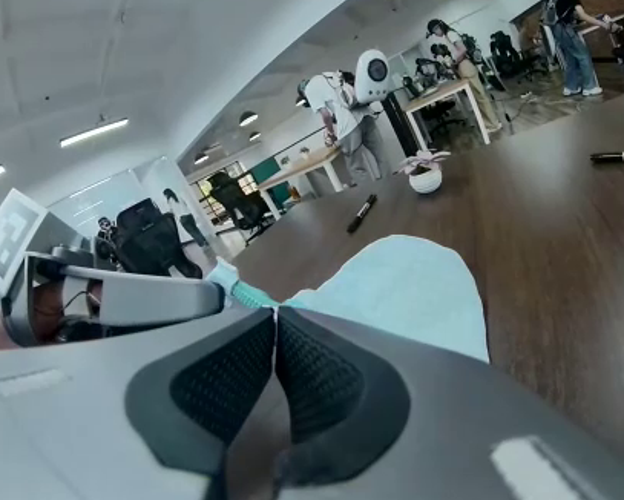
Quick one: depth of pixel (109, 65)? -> That's 1.88 m.
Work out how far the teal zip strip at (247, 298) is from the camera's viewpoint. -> About 0.15 m from the camera.
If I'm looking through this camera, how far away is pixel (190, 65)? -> That's 2.66 m.
